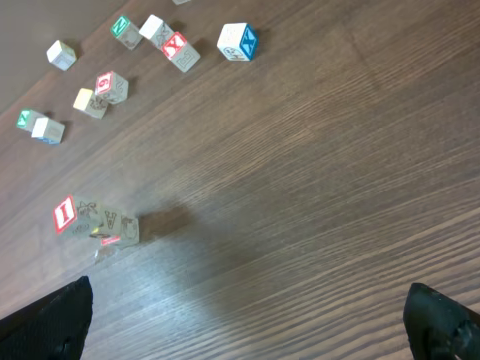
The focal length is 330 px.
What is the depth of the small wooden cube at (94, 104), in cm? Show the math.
Actual size: about 4.3 cm
Opposite edges: (77, 96), (105, 110)
Size in pixels = sqrt((105 - 77)^2 + (110 - 96)^2) = 31 px
Distance from the camera = focal length * actual size / size in pixels = 330 * 4.3 / 31 = 45.8 cm
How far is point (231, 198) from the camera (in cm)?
33.9
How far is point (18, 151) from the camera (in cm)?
56.1
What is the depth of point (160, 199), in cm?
38.2
